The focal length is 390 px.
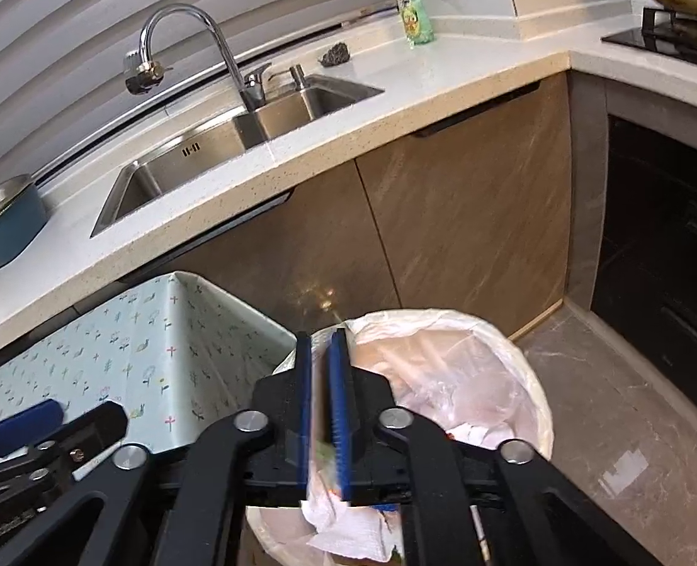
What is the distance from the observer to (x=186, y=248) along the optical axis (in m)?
0.52

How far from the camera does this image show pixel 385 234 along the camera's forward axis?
66.0 cm

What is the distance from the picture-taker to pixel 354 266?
0.67m

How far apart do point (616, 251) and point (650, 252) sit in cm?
11.2

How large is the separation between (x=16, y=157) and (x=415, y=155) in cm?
109.9

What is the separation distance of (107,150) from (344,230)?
28.99 inches

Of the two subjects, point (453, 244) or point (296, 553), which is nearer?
point (296, 553)

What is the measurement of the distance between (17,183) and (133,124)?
37.3 centimetres

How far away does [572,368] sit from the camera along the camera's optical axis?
0.94 m

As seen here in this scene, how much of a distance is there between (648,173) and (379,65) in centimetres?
63.9

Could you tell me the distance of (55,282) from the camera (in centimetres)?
48.2

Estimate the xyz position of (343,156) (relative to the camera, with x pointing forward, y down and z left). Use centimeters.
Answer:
(53.7, -17.9, 0.6)

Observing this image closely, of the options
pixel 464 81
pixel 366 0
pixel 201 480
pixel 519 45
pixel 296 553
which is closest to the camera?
pixel 201 480

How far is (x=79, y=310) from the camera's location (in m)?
0.52

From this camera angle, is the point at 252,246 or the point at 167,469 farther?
the point at 252,246

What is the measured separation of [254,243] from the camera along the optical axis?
575mm

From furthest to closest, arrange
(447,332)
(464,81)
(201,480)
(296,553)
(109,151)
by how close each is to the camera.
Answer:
(109,151) → (464,81) → (447,332) → (296,553) → (201,480)

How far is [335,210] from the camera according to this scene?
0.60 metres

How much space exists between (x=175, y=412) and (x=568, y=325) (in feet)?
3.57

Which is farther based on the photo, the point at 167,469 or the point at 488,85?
the point at 488,85

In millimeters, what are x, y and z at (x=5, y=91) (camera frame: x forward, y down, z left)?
(665, -511, 946)

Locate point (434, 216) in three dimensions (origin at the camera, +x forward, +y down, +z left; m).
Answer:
(0.680, -0.116, -0.154)

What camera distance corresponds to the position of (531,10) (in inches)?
25.33
